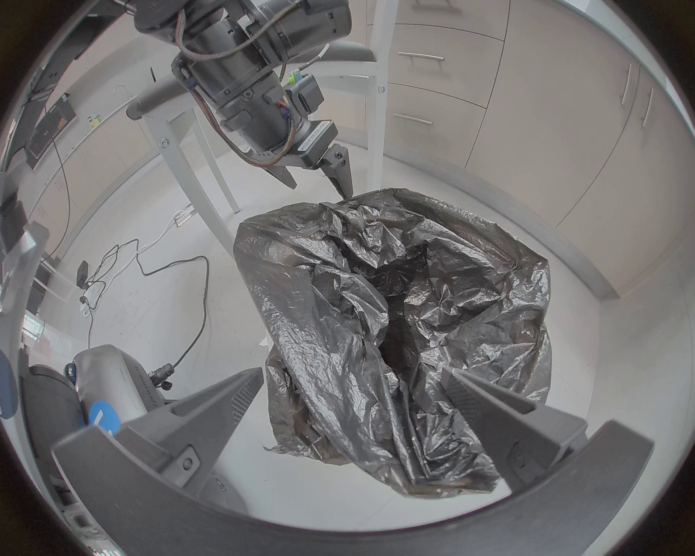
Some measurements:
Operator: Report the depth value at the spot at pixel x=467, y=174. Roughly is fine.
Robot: 57 centimeters
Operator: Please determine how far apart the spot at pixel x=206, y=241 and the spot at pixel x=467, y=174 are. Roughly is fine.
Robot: 97 centimeters
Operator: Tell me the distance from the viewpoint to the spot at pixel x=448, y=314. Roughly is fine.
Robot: 15 centimeters
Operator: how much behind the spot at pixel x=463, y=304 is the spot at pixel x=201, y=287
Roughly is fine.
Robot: 32 centimeters
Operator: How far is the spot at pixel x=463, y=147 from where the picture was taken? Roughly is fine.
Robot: 49 centimeters
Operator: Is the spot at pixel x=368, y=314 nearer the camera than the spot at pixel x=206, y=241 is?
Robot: Yes
